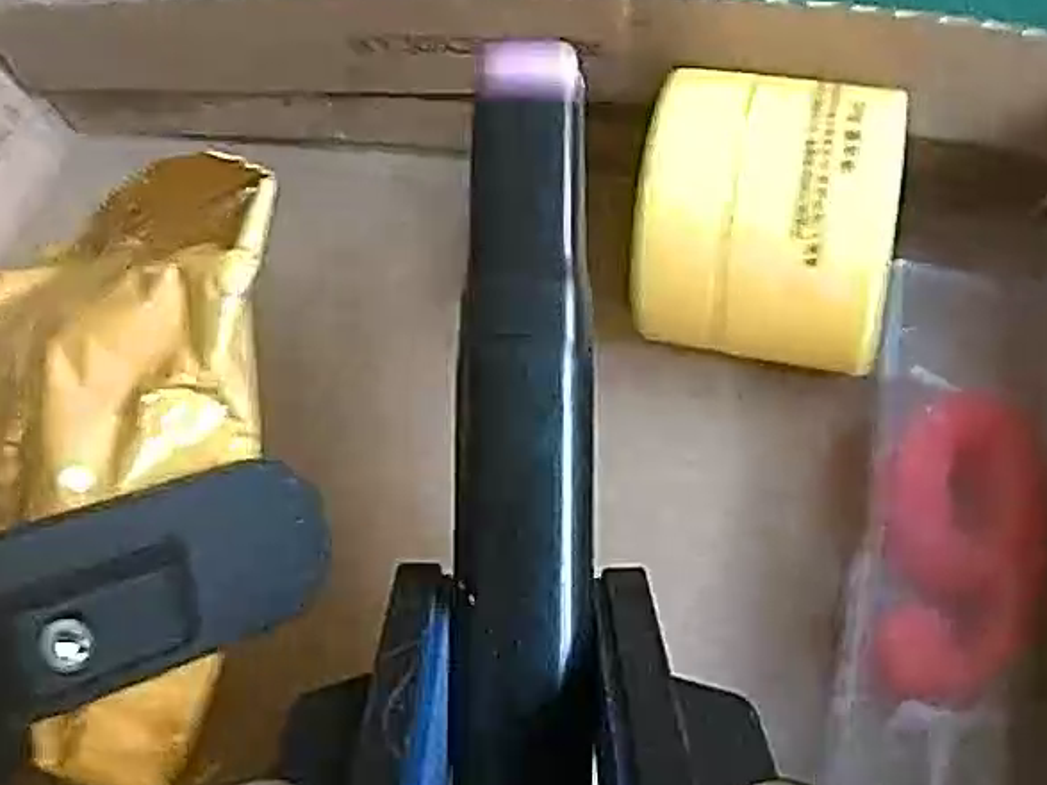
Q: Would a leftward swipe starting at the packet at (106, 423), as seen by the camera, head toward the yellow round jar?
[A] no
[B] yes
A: [A]
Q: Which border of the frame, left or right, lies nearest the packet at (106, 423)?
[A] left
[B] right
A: [A]
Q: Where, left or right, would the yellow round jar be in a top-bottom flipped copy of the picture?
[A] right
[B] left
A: [A]
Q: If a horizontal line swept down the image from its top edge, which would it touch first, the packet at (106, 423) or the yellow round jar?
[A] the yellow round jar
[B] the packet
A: [A]
